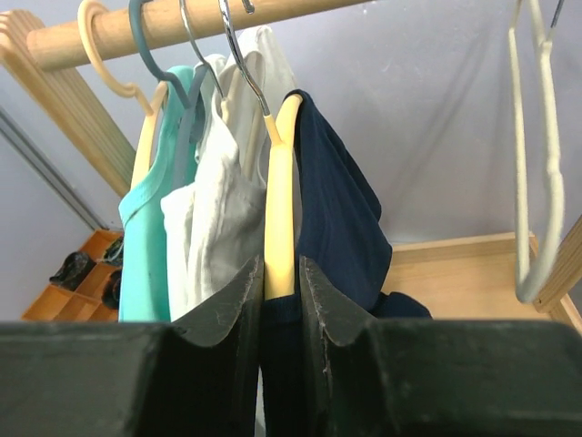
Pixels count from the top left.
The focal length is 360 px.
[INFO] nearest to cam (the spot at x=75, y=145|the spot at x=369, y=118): The spot at x=75, y=145.
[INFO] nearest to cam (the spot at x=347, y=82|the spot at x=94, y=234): The spot at x=347, y=82.
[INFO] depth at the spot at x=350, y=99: 0.545 meters.
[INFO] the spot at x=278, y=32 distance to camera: 0.491 meters.
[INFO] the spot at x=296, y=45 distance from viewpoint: 0.501 meters.
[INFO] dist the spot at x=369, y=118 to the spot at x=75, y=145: 0.418 meters.
